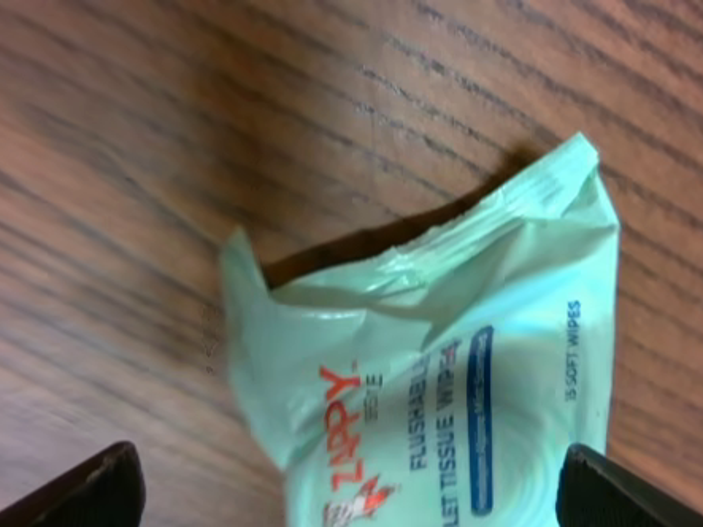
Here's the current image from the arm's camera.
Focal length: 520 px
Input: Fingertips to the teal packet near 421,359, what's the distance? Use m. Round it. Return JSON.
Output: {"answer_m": 0.03}
